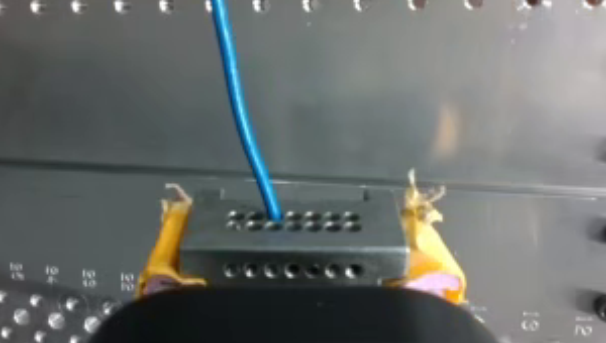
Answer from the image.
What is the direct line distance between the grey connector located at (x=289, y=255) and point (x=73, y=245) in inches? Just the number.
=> 7.8
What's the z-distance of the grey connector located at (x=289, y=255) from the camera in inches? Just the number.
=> 4.6
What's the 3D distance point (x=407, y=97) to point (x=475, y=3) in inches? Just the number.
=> 1.6
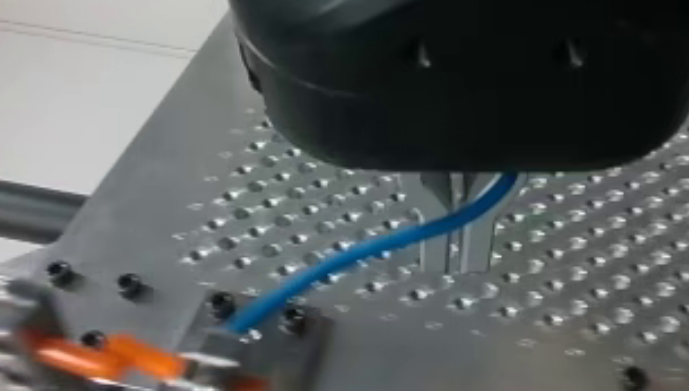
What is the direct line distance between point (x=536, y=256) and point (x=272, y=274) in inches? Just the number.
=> 4.8
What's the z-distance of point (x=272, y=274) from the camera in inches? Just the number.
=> 12.1
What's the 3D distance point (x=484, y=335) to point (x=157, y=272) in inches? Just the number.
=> 5.7
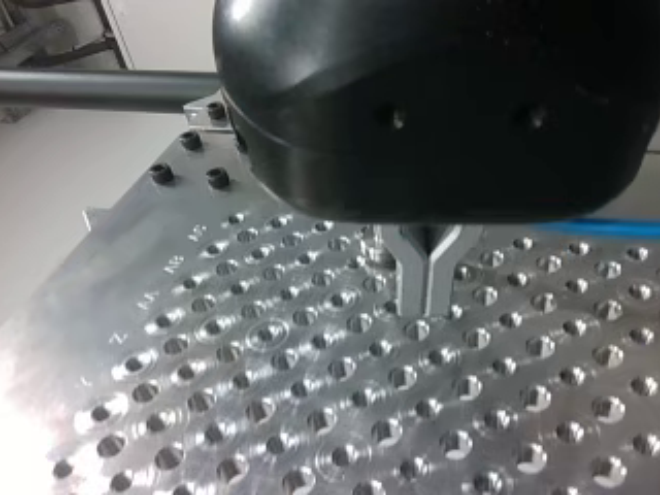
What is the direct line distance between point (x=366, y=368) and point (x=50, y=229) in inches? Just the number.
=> 60.8
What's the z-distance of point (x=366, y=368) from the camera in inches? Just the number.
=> 7.8
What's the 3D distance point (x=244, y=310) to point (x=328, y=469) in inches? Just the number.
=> 2.9
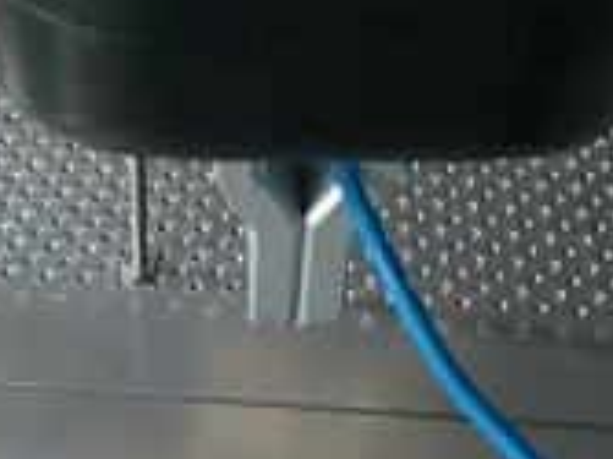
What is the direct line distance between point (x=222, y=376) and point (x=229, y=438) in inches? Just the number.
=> 1.4
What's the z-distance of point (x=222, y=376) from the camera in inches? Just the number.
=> 21.5
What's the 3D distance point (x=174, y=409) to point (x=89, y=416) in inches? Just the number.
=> 1.6
